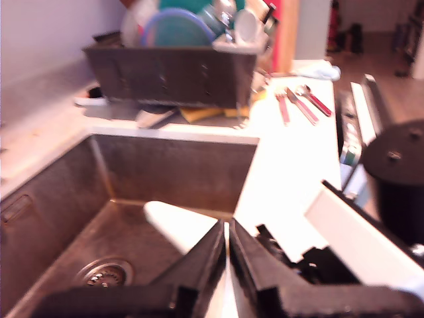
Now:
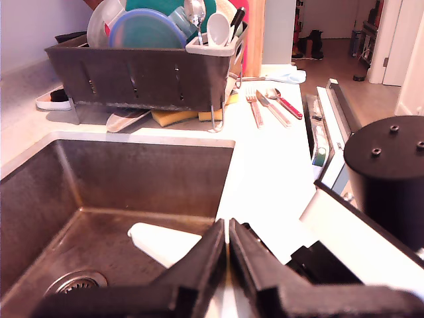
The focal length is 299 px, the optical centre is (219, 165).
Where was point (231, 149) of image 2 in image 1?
[255, 146]
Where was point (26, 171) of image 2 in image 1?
[63, 163]
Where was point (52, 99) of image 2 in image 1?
[88, 96]
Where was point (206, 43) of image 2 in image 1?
[233, 40]
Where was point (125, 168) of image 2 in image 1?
[153, 162]
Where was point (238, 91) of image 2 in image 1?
[266, 88]
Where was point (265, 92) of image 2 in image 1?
[295, 88]
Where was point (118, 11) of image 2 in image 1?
[151, 11]
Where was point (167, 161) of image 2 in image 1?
[193, 156]
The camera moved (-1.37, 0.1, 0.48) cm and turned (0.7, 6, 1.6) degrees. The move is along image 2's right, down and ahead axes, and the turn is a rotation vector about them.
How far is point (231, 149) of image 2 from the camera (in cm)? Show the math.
Match in image 1: (255, 146)
Lens distortion: small
Corrected for the turn = (255, 146) rotated by (-0.7, -6, -1.6) degrees = (223, 149)
Parallax in x = 223 − 231 = -8 px, too small to triangulate
Depth by eye ≈ 56.2 cm
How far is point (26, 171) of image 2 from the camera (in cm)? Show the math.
Match in image 1: (63, 163)
Lens distortion: small
Corrected for the turn = (63, 163) rotated by (-0.7, -6, -1.6) degrees = (21, 172)
Parallax in x = 21 − 26 = -5 px, too small to triangulate
Depth by eye ≈ 54.6 cm
